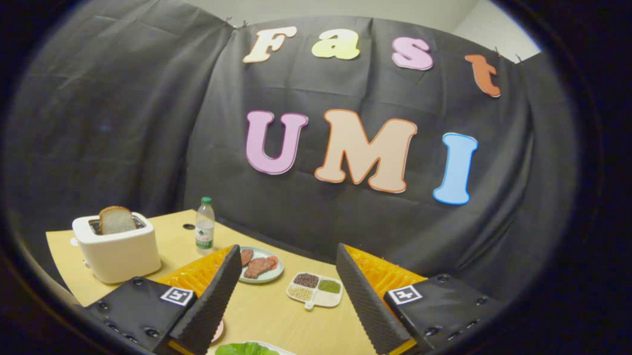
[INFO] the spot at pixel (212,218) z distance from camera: 54.5 cm.
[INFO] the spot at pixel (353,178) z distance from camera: 69.0 cm.
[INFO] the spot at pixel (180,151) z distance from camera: 86.4 cm.
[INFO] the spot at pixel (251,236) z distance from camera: 82.8 cm.
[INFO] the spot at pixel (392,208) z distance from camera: 65.2 cm.
